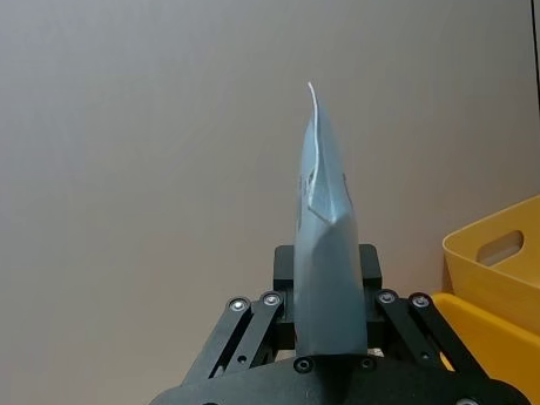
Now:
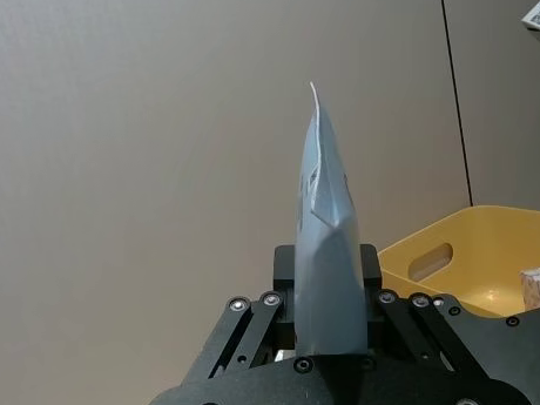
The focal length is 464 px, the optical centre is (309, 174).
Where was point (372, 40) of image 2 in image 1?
[453, 12]
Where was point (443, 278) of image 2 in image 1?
[512, 266]
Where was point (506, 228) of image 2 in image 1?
out of view
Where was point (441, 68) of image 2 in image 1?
[524, 44]
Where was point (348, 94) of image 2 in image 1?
[425, 68]
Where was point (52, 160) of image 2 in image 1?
[132, 125]
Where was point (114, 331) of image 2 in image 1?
[185, 298]
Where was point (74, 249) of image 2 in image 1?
[151, 214]
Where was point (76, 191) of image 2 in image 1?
[155, 157]
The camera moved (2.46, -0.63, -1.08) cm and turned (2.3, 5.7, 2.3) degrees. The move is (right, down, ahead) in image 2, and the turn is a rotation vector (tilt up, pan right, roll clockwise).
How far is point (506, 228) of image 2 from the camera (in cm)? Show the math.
Match in image 1: out of view, so can't triangulate
Depth by eye ≈ 57.7 cm
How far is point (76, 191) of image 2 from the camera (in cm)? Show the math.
Match in image 1: (155, 157)
Lens distortion: small
With the camera's turn undone = (155, 157) rotated by (-2.3, -5.7, -2.3) degrees = (102, 183)
Disparity in x = 102 − 76 = 26 px
Pixels from centre = 102 − 309 = -207 px
Depth = (focal length × move right − pixels from centre × move ahead) / disparity = (464 × 2.46 − (-207) × (-1.08)) / 26 = (1141.44 − 223.56) / 26 = 917.88 / 26 = 35.3 cm
